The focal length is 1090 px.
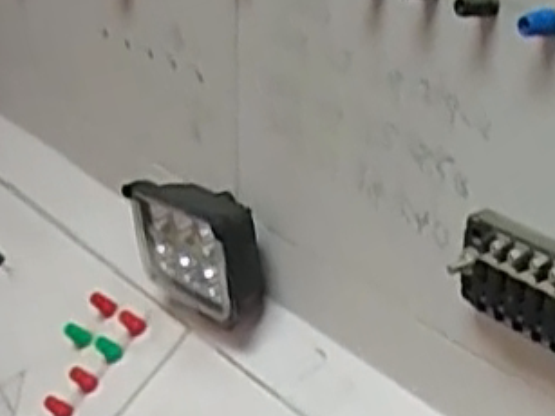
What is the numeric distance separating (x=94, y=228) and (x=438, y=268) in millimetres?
405

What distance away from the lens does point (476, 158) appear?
1.801ft

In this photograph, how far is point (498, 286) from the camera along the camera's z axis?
0.52 meters

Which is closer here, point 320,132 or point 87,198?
point 320,132

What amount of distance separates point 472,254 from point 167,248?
0.27m

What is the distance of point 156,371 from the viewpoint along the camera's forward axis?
76.7cm

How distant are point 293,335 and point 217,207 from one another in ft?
0.32

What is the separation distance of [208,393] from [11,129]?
447 millimetres

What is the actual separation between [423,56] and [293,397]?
0.24 metres

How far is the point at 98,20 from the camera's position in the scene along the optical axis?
0.85m

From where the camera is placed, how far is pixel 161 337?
0.78m

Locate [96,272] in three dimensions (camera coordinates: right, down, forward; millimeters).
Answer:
(-142, 51, 875)

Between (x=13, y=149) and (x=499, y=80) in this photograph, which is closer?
(x=499, y=80)

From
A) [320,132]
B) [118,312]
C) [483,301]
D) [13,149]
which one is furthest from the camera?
[13,149]

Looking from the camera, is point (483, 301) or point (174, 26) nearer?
point (483, 301)

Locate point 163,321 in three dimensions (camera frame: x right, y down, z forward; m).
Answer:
(-0.080, 0.080, 0.780)

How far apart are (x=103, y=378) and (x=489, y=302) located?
14.01 inches

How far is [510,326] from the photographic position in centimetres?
52.8

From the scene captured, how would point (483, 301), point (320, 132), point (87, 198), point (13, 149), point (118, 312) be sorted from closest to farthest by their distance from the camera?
point (483, 301) < point (320, 132) < point (118, 312) < point (87, 198) < point (13, 149)

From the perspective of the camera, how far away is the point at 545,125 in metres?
0.50

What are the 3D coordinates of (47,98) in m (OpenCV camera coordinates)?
(-0.206, -0.098, 1.010)

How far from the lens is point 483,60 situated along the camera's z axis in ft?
1.73

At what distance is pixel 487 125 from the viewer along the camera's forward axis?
53.7 cm
